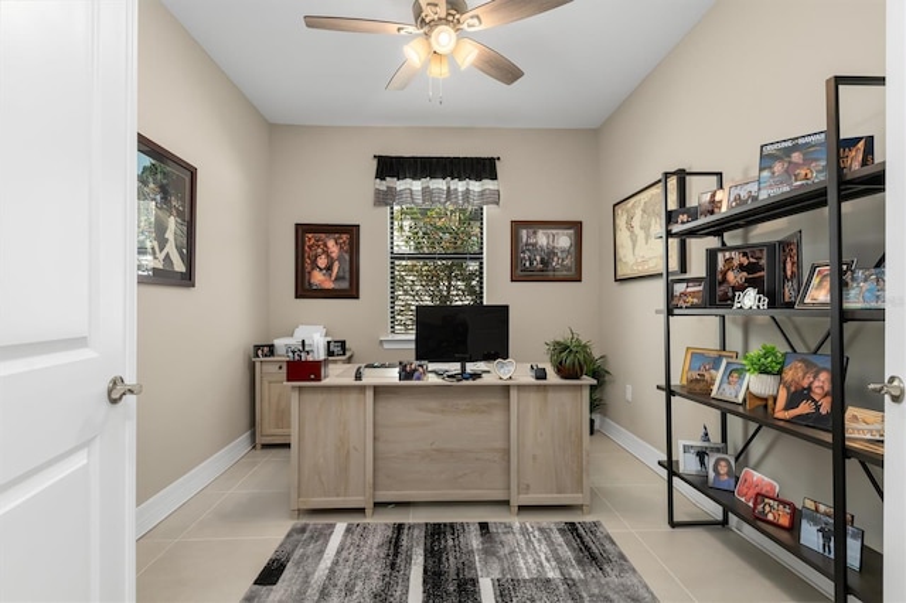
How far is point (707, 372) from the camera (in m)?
2.453
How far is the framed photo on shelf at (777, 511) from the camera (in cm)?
194.7
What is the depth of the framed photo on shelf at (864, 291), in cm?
147.7
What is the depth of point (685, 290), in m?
2.500
